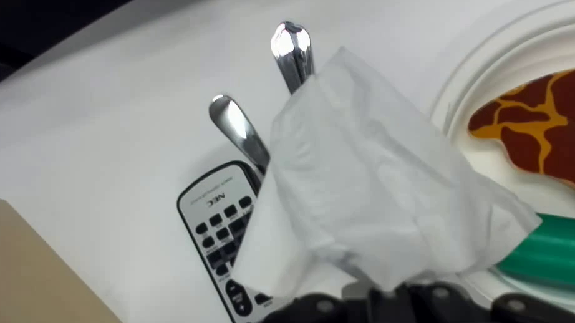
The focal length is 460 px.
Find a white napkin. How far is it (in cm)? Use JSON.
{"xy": [381, 214], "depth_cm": 14.0}
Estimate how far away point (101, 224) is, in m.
0.304
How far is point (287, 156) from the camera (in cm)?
14.7
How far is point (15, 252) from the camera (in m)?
0.289
